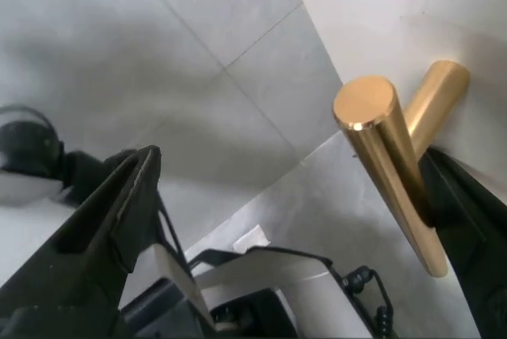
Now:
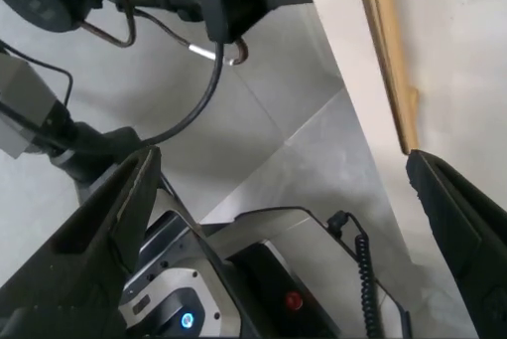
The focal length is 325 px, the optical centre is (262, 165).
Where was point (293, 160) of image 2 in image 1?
[323, 171]
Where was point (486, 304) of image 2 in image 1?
on the gripper
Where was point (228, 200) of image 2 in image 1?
[250, 200]
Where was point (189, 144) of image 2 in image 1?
[210, 148]
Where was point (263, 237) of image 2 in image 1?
[274, 283]
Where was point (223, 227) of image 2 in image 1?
[233, 258]
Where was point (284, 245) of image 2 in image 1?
[295, 297]
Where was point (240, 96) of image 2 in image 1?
[270, 102]
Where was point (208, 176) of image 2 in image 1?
[230, 178]
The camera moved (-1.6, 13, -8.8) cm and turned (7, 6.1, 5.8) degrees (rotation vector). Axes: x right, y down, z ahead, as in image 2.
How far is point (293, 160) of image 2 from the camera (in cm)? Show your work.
Same point in image 1: (323, 171)
Lens distortion: small
Without the rotation = (323, 171) rotated by (-7, -6.1, -5.8) degrees = (290, 206)
Disparity in y = 206 - 160 = 46 px
Pixels from centre = 206 - 165 = 41 px
Depth = (focal length * move down - pixels from centre * move ahead) / disparity = (325 * 13 - 41 * (-8.8)) / 46 = (4225 - (-360.8)) / 46 = 4585.8 / 46 = 99.7 cm
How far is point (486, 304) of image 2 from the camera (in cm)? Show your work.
Same point in image 1: it moves with the camera, so can't triangulate
Estimated depth: about 8.1 cm
